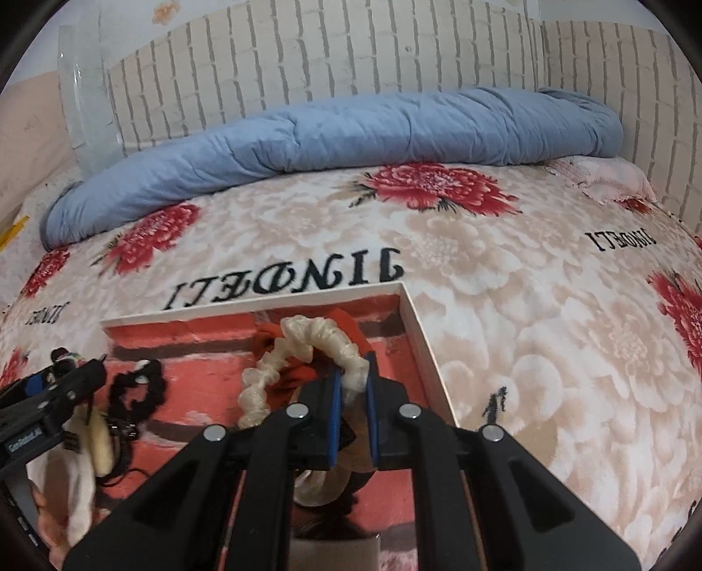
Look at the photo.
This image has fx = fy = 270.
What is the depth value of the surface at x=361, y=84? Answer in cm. Seen from the camera, the surface at x=361, y=84 lies at a depth of 75.3 cm.
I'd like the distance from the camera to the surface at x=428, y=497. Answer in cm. The z-distance from the camera to the surface at x=428, y=497 is 4.3 cm.
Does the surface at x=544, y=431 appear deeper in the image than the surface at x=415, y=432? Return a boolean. true
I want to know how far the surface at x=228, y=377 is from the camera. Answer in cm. The distance from the camera to the surface at x=228, y=377 is 18.9 cm.
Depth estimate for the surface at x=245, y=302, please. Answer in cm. Measured from the camera, the surface at x=245, y=302 is 21.1 cm away.
